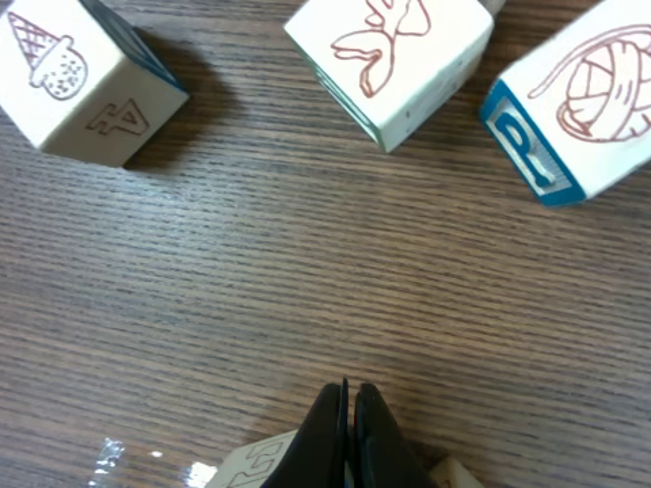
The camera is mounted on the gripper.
Range to the surface at x=227, y=343 in mm? Roughly is fine.

Close to 125 millimeters.

How much farther away does the surface at x=200, y=382 sit than the surface at x=273, y=458 in mm? Roughly is fine.

That's about 22 millimeters.

Estimate the real-world distance between the surface at x=472, y=368 and the surface at x=227, y=343. Give it in mm. Roughly is fine.

It's about 67 millimeters.

Find the distance between the surface at x=45, y=293 and the camera. Give it in mm. Roughly is fine.

Roughly 136 millimeters.

What's the camera depth reading for the surface at x=472, y=368 in mm? Roughly is fine.

112 millimeters from the camera.

Camera distance of the surface at x=479, y=228 in mm? Roughly is fine.

About 111 millimeters.

